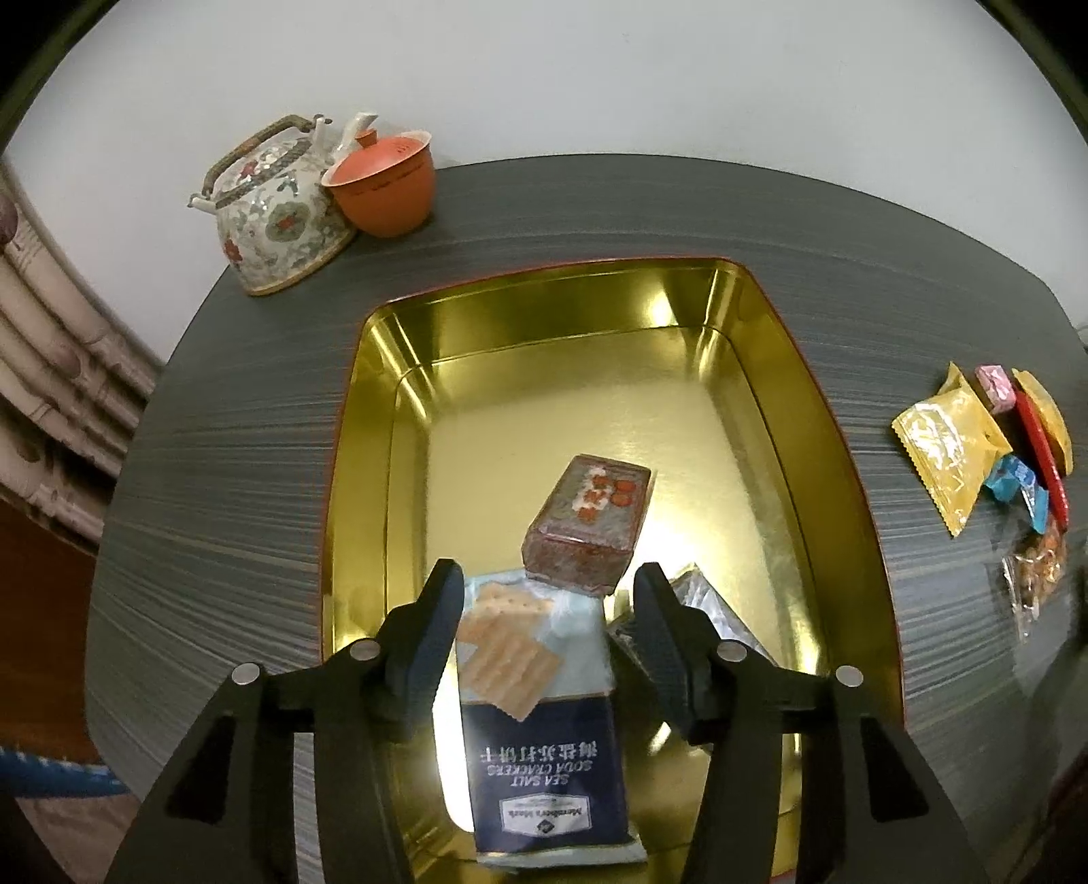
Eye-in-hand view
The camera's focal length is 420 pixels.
(1) Give me the longest visible dimension of the brown block-shaped snack at 589,521. In inches, please. Say it as you would aloud.
Solution: two inches
(2) How far apart are the blue soda cracker pack at 545,735 and the gold tin at 361,436 in real space, point to point? In inches, please. Say it as you would aloud.
Solution: five inches
(3) Is the teapot at 279,211 nearer to the camera than the blue soda cracker pack at 545,735, or the other way round?
Solution: the blue soda cracker pack
(4) Compute the depth of the gold tin at 361,436 in camera coordinates. In inches, please. Say it as you would aloud.
Solution: six inches
(5) please estimate depth for the brown block-shaped snack at 589,521
In inches, please. Say it as you would aloud.
Solution: five inches
